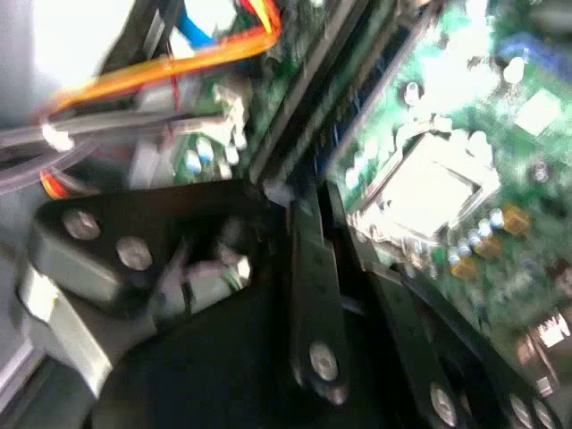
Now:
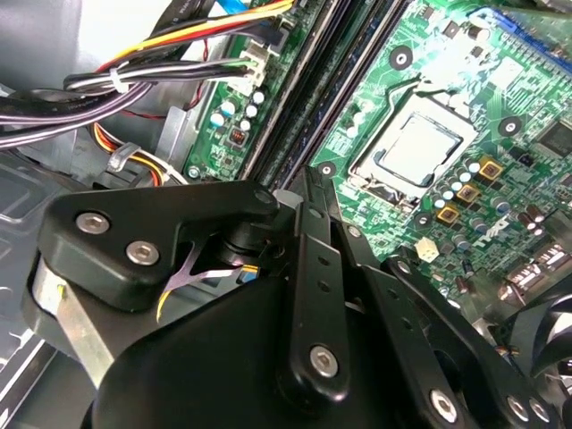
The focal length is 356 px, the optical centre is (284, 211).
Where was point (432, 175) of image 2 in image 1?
[445, 227]
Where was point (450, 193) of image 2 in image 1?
[467, 248]
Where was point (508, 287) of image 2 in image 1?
[530, 346]
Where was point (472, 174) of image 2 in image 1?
[493, 227]
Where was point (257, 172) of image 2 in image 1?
hidden
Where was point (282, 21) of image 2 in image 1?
[267, 56]
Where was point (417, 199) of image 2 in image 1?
[428, 253]
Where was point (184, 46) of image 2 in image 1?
[141, 93]
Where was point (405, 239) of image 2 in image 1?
hidden
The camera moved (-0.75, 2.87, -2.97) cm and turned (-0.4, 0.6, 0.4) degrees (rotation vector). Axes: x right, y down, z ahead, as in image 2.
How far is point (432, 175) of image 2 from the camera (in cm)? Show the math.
In image 1: (445, 227)
Lens distortion: small
Corrected for the turn = (445, 227) rotated by (0.4, -0.6, -0.4) degrees = (441, 223)
Parallax in y = 223 - 175 = 48 px
Pixels from centre = 223 - 211 = 12 px
Depth = (focal length × move down - pixels from centre × move ahead) / parallax = (356 × 2.87 - 12 × (-2.97)) / 48 = (1021.72 - (-35.64)) / 48 = 1057.36 / 48 = 22.0 cm
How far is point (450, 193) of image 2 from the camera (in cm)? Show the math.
In image 1: (467, 248)
Lens distortion: small
Corrected for the turn = (467, 248) rotated by (0.4, -0.6, -0.4) degrees = (462, 244)
Parallax in y = 244 - 193 = 51 px
Pixels from centre = 244 - 211 = 33 px
Depth = (focal length × move down - pixels from centre × move ahead) / parallax = (356 × 2.87 - 33 × (-2.97)) / 51 = (1021.72 - (-98.01)) / 51 = 1119.73 / 51 = 22.0 cm
